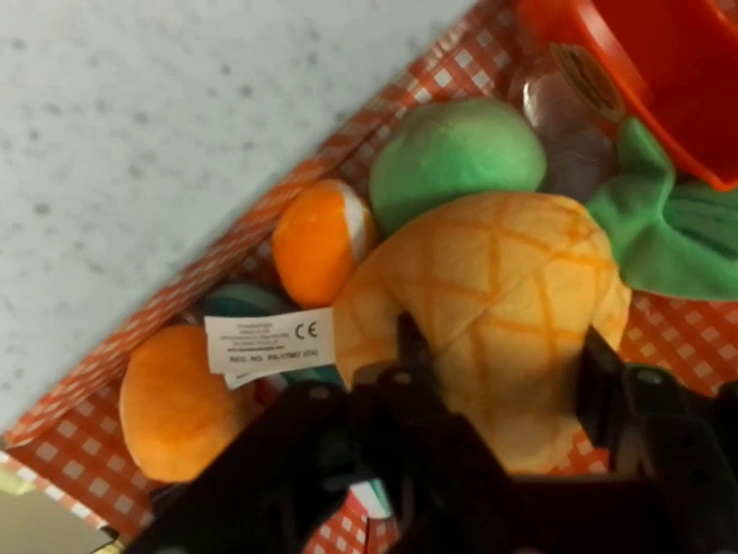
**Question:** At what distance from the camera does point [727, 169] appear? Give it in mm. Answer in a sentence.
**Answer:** The camera sees point [727, 169] at a depth of 156 mm.

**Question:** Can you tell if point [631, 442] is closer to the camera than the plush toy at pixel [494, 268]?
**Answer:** yes

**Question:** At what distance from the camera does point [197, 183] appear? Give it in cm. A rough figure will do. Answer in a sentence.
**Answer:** Point [197, 183] lies at roughly 8 cm from the camera.

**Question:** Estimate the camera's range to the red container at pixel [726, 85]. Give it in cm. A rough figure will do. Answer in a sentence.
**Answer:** From where the picture was taken, the red container at pixel [726, 85] is about 16 cm away.

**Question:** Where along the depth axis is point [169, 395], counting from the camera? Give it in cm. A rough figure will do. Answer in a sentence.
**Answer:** The z-distance from the camera to point [169, 395] is 19 cm.

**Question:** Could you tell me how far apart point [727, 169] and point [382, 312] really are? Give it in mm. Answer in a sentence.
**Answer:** The estimated distance from point [382, 312] to point [727, 169] is 105 mm.

